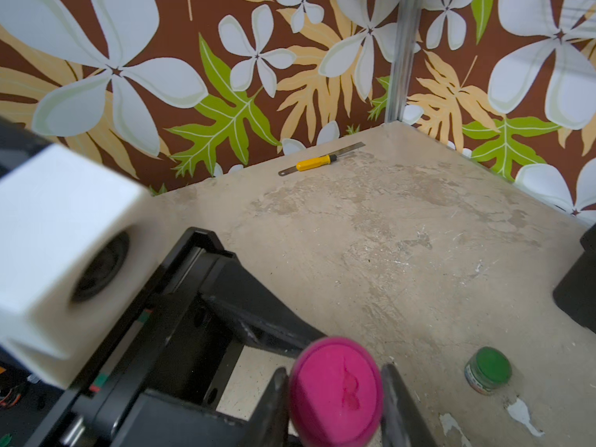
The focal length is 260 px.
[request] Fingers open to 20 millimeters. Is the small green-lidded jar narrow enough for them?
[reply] no
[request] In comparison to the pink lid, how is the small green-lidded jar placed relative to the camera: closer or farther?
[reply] farther
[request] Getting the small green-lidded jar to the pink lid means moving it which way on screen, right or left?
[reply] left
